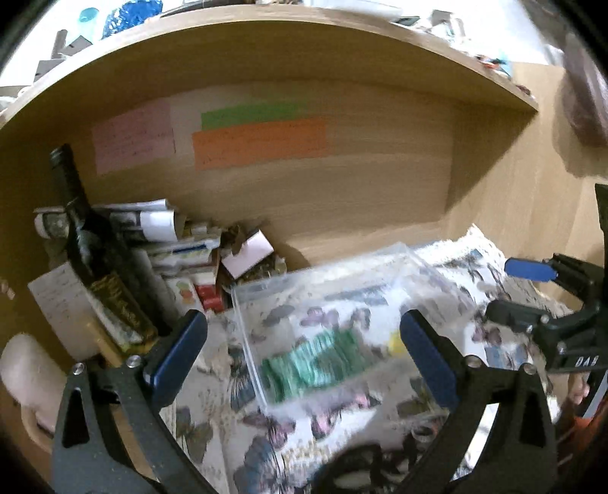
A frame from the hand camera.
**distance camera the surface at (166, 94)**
23.9 cm.

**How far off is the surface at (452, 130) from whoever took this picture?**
40.0 cm.

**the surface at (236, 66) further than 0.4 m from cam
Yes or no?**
No.

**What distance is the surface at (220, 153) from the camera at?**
31.7 cm.

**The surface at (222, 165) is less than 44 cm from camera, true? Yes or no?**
Yes.

